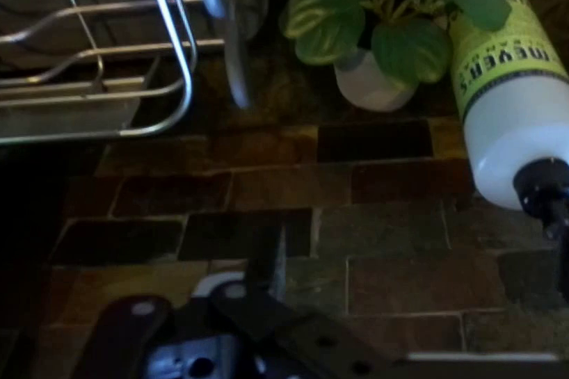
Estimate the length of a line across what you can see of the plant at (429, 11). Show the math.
Actual size: about 13.2 cm
Edge pixels: (284, 11), (510, 11)
Apparent size = 510 - 284 = 226 px
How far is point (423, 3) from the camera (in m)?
0.32
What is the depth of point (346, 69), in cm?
34.1
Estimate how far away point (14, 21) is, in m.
0.34
